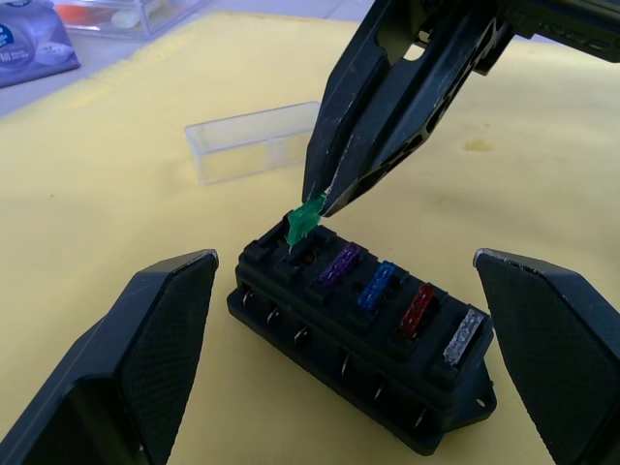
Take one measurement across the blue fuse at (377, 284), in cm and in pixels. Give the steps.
Physical size ≈ 1.9 cm
Opposite edges: (363, 309), (391, 263)
Size in the image = √((391 - 363)² + (309 - 263)²) = 54 px
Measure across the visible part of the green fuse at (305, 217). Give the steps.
Physical size ≈ 1.8 cm
Opposite edges: (288, 234), (326, 197)
Size in the image = √((326 - 288)² + (234 - 197)²) = 53 px
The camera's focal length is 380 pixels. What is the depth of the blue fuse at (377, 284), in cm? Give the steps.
Depth = focal length · physical size / size in the image = 380 · 1.9 / 54 = 13.4 cm
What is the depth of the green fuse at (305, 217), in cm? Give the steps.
Depth = focal length · physical size / size in the image = 380 · 1.8 / 53 = 12.9 cm
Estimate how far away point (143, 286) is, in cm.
7.2
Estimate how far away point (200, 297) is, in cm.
9.0
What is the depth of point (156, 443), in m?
0.07
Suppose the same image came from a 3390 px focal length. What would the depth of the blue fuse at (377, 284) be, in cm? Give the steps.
Depth = focal length · physical size / size in the image = 3390 · 1.9 / 54 = 119.3 cm
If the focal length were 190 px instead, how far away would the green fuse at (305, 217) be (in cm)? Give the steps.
Depth = focal length · physical size / size in the image = 190 · 1.8 / 53 = 6.5 cm
